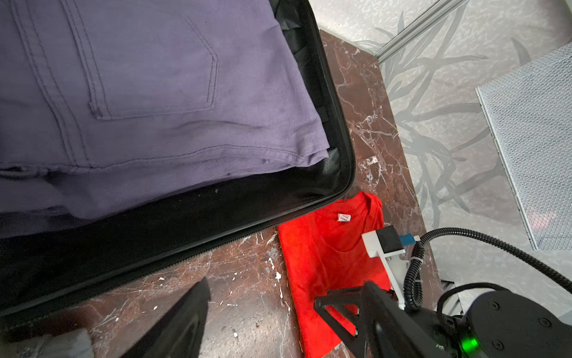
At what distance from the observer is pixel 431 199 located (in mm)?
643

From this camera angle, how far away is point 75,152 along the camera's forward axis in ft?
0.497

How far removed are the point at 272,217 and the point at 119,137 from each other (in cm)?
14.6

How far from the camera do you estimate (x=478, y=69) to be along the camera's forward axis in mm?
533

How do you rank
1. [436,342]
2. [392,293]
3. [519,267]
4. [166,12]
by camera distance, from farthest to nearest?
[519,267] → [392,293] → [166,12] → [436,342]

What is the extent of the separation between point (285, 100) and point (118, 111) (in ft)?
0.622

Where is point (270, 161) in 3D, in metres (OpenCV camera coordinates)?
(-0.020, -0.021, 0.265)

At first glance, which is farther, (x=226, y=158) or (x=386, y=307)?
(x=226, y=158)

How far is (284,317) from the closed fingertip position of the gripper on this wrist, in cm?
23.3

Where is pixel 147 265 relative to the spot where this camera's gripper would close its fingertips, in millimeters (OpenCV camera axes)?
(-90, 3, 39)

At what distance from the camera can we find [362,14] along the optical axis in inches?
21.79

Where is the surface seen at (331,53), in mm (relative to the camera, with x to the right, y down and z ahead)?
(119, -297, 514)

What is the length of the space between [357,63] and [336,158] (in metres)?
0.427

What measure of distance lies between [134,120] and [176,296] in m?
0.176

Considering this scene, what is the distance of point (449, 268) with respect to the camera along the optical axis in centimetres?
62.1

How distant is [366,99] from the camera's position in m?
0.567

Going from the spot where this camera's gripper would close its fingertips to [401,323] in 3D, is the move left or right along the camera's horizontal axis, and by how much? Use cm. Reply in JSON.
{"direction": "right", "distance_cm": 3.9}

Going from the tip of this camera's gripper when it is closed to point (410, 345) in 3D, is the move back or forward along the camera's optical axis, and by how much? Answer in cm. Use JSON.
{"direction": "back", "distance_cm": 3.5}

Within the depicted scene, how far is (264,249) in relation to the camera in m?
0.291

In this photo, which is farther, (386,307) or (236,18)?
(236,18)

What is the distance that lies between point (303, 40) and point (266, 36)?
0.192 ft

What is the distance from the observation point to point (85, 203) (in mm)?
159

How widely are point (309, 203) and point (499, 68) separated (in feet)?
2.131

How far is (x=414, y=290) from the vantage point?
9.75 inches

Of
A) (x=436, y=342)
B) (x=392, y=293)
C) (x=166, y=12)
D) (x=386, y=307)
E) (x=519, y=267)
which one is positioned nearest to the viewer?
(x=386, y=307)

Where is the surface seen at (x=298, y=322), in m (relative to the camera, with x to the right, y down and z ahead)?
(0.019, 0.197, 0.294)

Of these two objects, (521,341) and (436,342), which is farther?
(436,342)
